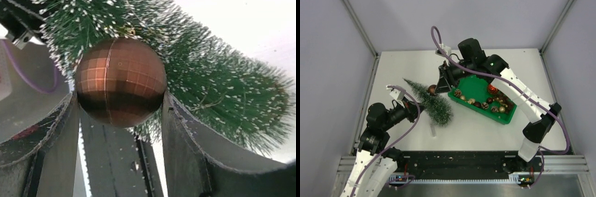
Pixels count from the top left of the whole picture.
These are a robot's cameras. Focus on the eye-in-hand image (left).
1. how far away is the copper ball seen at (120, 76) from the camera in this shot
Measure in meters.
0.131 m
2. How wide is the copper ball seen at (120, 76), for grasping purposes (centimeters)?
4.5 cm
